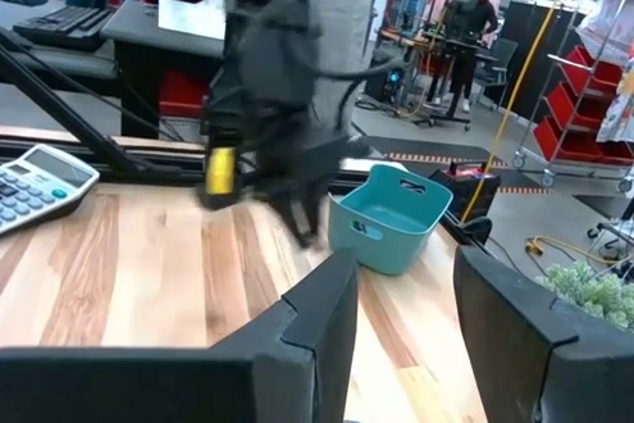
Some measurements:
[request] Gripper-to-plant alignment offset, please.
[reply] Right 21.3 centimeters, down 16.6 centimeters.
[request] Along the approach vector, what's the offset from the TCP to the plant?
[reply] ~22.7 centimeters.
